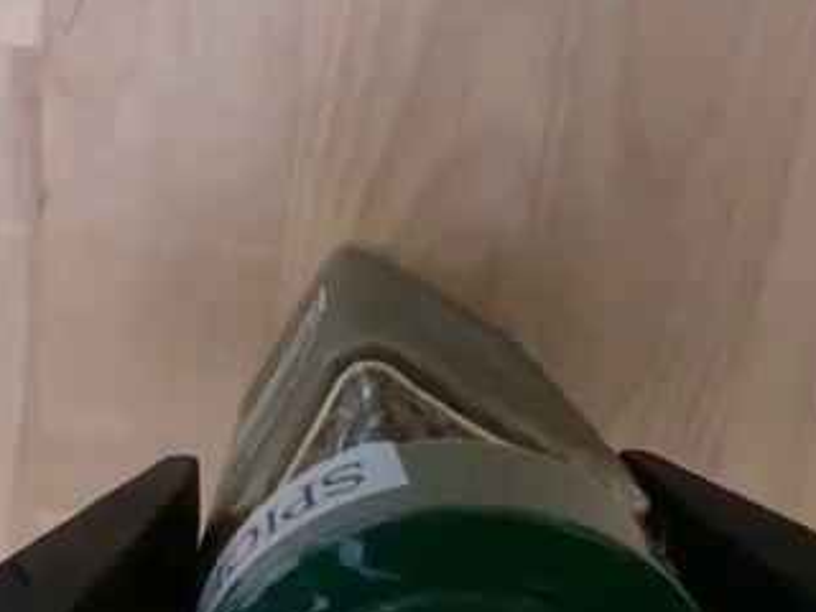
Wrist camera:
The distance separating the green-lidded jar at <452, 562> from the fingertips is 0.047 metres.
